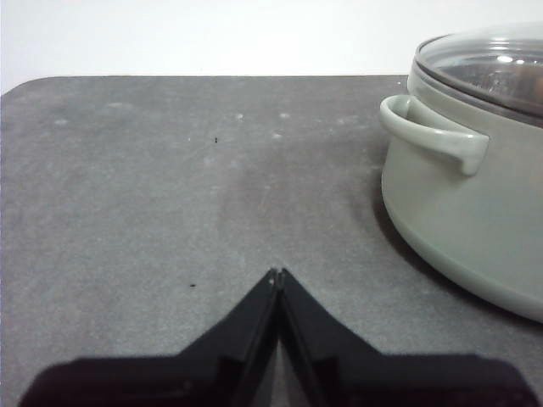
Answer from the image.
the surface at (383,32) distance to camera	0.684 m
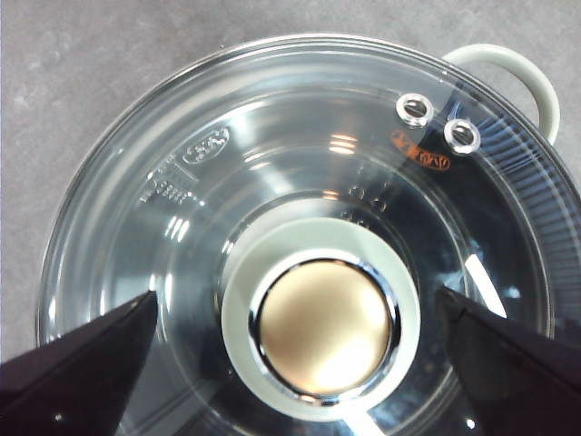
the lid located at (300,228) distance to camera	0.137 m
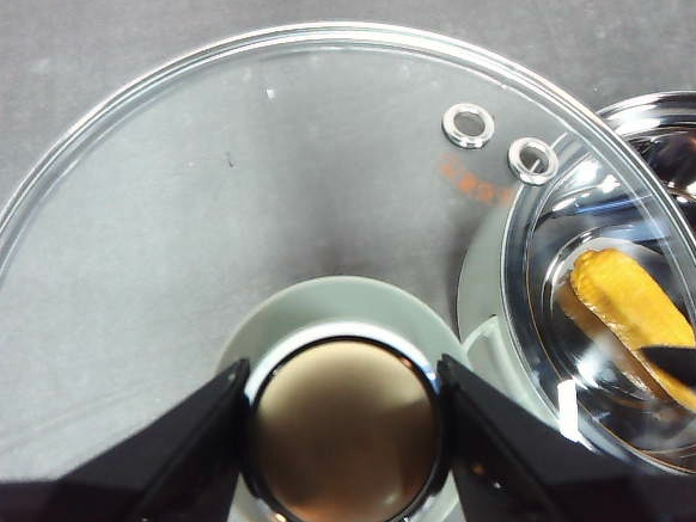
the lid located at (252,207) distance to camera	0.474 m
